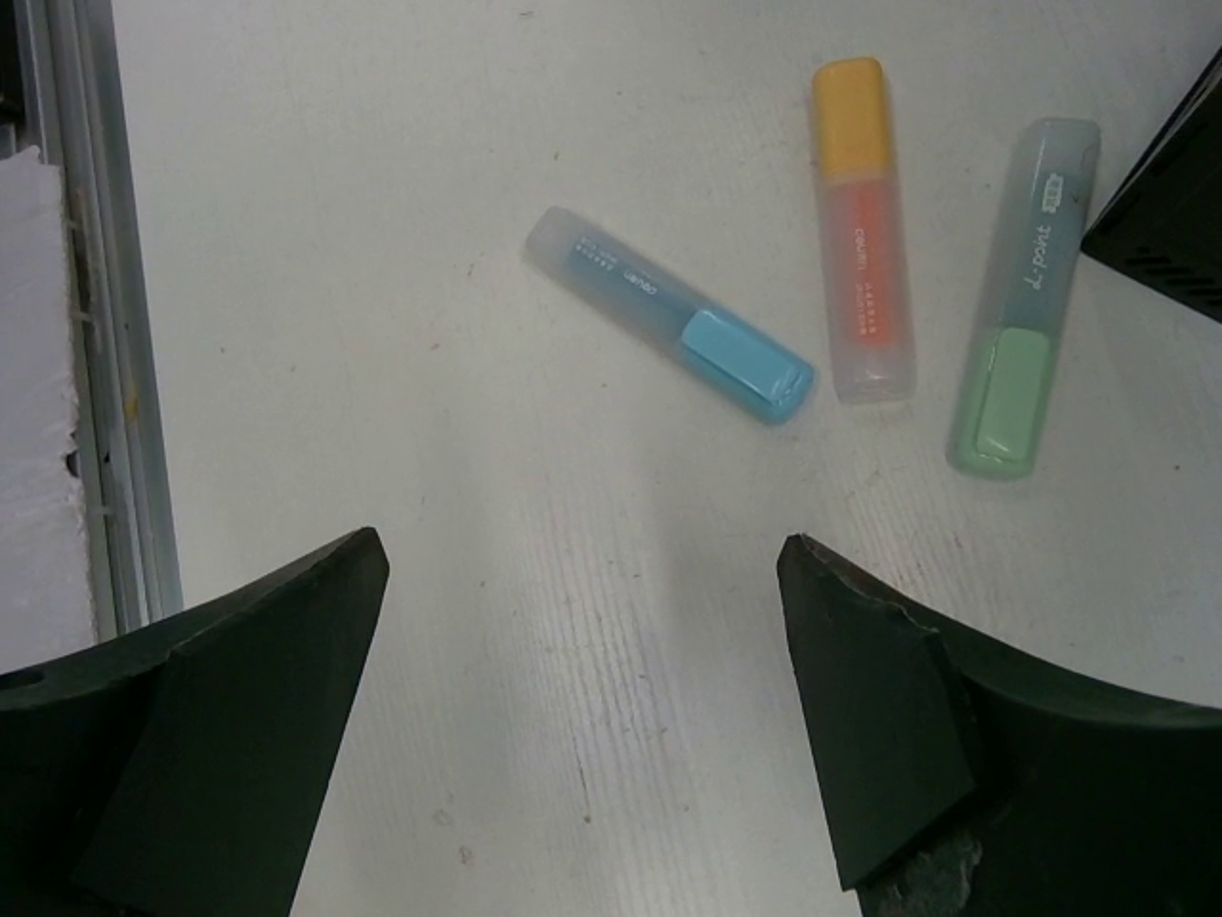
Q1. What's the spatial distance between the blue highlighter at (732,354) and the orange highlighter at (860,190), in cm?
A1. About 6.9 cm.

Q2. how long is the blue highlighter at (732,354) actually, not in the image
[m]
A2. I'd guess 0.118 m.

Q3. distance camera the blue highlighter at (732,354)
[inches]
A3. Estimated at 9.9 in.

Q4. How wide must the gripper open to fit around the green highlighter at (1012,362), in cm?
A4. My estimate is 2.5 cm.

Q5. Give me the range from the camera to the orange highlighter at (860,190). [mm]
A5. Depth: 248 mm.

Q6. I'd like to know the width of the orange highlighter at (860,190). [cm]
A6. Probably around 2.5 cm.

